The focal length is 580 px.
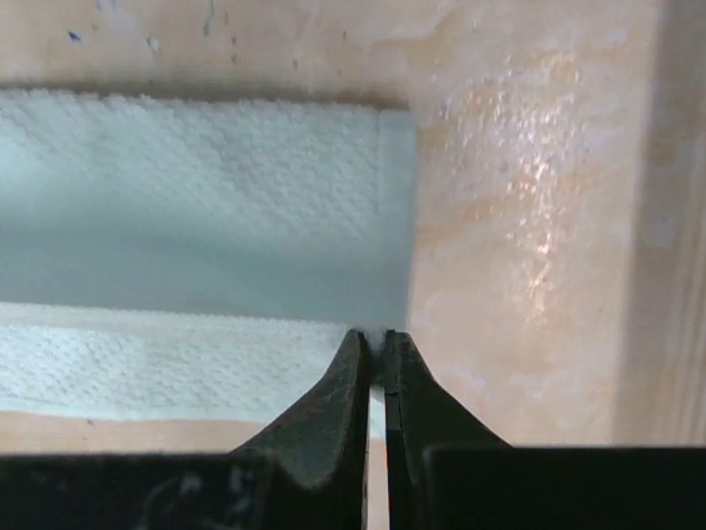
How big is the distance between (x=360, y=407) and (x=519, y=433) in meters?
0.158

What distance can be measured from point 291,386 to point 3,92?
0.460 ft

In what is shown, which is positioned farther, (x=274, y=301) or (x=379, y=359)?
(x=274, y=301)

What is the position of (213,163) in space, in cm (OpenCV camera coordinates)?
(-4.5, -3.3, 19.2)

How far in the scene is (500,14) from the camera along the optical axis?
174mm

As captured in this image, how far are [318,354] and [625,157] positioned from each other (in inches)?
5.05

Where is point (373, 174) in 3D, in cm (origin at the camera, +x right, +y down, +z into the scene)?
(0.7, -2.9, 19.0)

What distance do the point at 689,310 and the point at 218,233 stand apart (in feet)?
0.556

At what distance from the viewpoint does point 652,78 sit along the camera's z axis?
6.89 inches

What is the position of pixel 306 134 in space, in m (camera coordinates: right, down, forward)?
(-0.014, -0.042, 0.187)

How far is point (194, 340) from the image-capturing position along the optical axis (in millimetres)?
224

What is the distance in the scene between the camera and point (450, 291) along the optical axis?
21.0 cm

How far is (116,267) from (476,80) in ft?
0.457

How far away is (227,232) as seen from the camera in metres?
0.201

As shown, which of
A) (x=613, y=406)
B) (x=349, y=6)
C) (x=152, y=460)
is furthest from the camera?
(x=613, y=406)

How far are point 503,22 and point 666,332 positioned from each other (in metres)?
0.125

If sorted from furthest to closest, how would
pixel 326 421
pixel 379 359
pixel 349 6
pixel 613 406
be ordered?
pixel 613 406 > pixel 349 6 > pixel 379 359 > pixel 326 421

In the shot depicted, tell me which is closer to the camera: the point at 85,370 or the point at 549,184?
the point at 549,184

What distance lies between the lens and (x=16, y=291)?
8.69 inches

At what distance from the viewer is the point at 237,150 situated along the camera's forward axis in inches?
7.48

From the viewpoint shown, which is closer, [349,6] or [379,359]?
[379,359]

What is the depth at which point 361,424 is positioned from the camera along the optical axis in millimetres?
87

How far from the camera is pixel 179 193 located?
19.8 centimetres
